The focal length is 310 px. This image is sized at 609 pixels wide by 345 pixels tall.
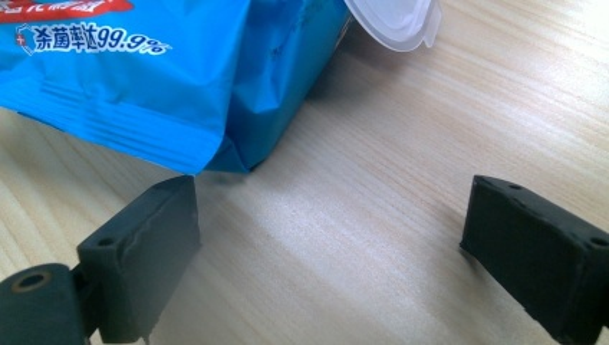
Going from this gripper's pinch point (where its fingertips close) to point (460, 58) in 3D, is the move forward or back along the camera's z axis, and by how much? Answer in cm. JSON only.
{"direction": "forward", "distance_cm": 2.8}

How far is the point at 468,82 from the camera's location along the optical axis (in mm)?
133

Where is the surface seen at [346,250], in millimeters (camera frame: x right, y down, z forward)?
(14, 25, 100)

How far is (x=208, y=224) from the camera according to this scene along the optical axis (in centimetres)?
10.4

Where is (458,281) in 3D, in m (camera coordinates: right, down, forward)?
(0.048, 0.033, 0.095)

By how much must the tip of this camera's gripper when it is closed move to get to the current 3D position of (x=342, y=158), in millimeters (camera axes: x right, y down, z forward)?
(5, -11, 4)

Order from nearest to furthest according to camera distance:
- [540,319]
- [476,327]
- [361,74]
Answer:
[540,319] → [476,327] → [361,74]

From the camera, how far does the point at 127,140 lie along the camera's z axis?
0.263ft

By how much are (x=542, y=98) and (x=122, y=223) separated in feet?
0.51

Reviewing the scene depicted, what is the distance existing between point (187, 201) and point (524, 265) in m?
0.08

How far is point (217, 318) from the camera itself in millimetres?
91

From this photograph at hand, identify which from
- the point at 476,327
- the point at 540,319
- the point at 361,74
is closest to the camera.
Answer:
the point at 540,319

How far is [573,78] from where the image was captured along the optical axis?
0.439 ft

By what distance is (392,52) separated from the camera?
0.466 feet

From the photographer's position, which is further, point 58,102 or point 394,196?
point 394,196

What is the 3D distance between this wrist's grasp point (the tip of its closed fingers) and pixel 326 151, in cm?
1.5

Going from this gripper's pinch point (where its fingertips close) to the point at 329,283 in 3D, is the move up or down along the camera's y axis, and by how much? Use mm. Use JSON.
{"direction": "down", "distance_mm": 28}

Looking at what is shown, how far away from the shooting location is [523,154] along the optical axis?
116mm

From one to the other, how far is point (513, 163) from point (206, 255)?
114 mm

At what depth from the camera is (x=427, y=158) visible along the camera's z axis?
11.6 centimetres

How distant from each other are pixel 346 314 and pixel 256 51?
0.264 feet

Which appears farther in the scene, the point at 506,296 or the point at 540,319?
the point at 506,296

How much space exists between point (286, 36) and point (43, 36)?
7.0 centimetres

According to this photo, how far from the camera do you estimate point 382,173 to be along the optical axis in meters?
0.11

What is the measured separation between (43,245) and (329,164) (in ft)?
0.32

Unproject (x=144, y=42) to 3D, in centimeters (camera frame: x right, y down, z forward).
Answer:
(-4.1, -3.3, 7.9)
